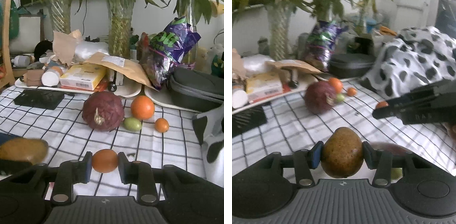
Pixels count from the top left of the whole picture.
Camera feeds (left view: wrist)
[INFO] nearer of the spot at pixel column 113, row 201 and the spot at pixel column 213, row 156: spot at pixel column 113, row 201
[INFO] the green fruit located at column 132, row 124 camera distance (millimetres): 284
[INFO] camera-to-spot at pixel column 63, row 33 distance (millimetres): 439
